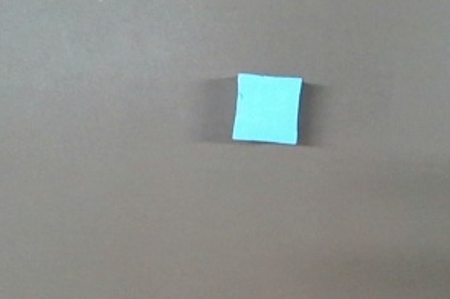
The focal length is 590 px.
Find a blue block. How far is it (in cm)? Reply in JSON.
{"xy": [267, 107], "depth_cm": 53.7}
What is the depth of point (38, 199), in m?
0.622
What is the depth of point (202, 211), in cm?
61.6
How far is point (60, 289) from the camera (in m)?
0.638
